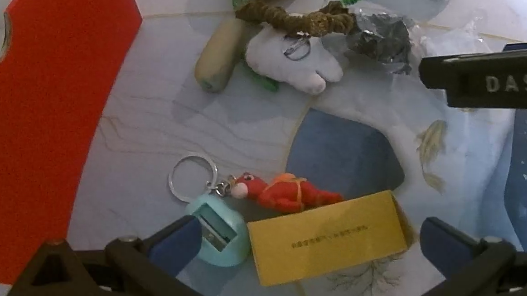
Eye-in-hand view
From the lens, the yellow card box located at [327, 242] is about 134 mm away.
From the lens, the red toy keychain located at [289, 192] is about 154 mm away.
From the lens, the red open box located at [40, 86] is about 119 mm away.
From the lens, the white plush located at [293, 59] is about 185 mm away.
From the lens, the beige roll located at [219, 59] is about 184 mm away.
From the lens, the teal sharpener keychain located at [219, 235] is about 146 mm away.
